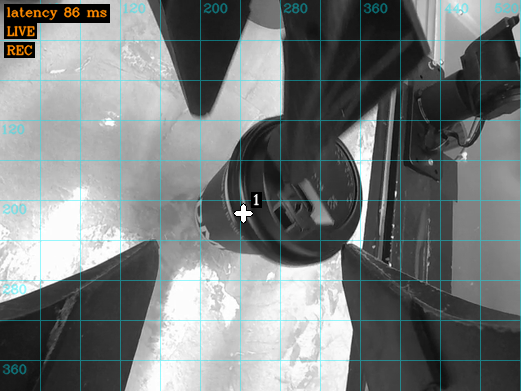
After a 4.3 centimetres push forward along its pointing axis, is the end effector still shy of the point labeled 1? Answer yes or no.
no
